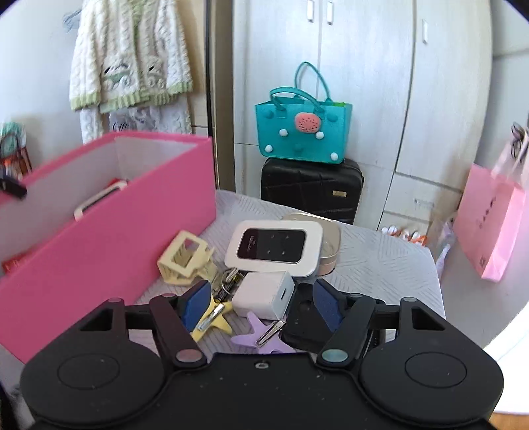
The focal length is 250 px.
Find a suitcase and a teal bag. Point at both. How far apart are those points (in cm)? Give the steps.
Suitcase: pixel (318, 189), depth ≈ 80.1 cm
Teal bag: pixel (305, 129), depth ≈ 72.5 cm
Difference across the image ≈ 18.8 cm
Depth difference = 80.1 − 72.5 = 7.6 cm
Straight-line distance = √(difference across the image² + depth difference²) = √(18.8² + 7.6²) = 20.3 cm
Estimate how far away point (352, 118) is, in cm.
82.0
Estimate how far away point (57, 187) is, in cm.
25.4
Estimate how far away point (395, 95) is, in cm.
70.4
